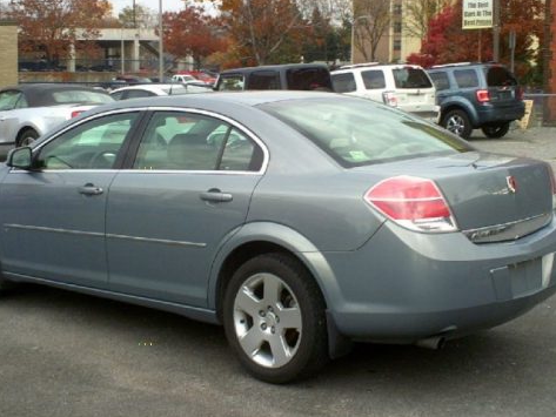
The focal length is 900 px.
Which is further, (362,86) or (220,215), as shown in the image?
(362,86)

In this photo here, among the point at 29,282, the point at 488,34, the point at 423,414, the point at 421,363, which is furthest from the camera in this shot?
the point at 488,34

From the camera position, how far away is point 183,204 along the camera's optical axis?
5.24m

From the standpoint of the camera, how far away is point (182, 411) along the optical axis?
448 cm

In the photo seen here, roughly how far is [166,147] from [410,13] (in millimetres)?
70711

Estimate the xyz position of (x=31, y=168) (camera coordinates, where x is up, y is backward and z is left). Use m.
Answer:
(0.28, -6.31, 1.72)

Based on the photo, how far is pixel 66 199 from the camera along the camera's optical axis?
5.94 m

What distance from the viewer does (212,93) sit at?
19.5 ft

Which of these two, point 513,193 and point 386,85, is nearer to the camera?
point 513,193

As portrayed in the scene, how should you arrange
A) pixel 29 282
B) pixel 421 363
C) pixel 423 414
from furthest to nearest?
pixel 29 282, pixel 421 363, pixel 423 414

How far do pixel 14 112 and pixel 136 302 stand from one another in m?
10.5

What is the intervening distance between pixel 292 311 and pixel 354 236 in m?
0.56

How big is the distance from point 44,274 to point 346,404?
2.56m

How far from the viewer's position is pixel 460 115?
70.2ft

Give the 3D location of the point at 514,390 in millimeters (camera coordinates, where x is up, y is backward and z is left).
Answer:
(-956, -4730, -1239)

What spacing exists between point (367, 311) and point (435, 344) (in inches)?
17.5

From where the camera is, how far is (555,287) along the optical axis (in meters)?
5.01

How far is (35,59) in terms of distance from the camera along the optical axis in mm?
66162

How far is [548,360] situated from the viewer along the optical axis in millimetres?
5230

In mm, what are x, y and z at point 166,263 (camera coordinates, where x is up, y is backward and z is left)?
(-327, -5351, 661)

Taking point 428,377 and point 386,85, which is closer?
point 428,377

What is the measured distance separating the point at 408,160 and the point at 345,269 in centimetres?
85

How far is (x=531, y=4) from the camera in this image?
45255 millimetres
